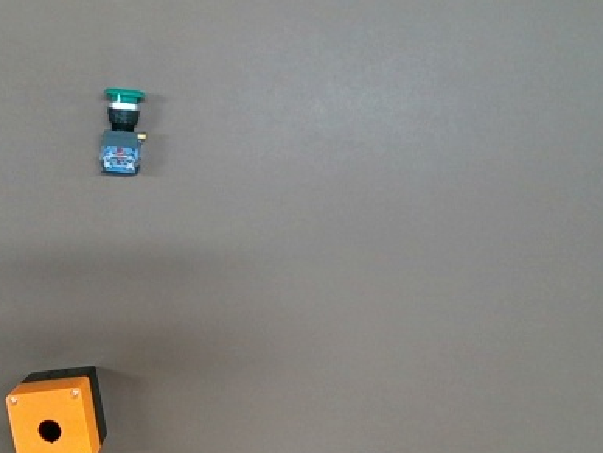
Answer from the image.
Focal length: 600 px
### Depth of the surface at [300, 340] from the viewer?
60.7 cm

### please estimate depth for the surface at [330, 318]
60.7 cm

### How far away does the surface at [319, 94] sit from the point where this was shot?
58.1 cm

### What distance separates the surface at [123, 52] from the camera?
55.9 cm

### How distant is the surface at [330, 318] from the surface at [319, 94]?
21.9 cm

